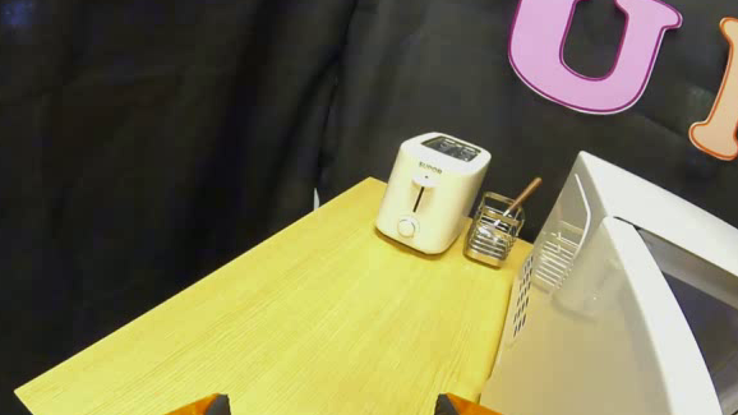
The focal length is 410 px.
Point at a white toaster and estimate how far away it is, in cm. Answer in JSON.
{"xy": [429, 192], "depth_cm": 58.3}
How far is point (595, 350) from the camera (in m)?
0.20
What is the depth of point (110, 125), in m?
0.43
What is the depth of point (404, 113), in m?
0.82
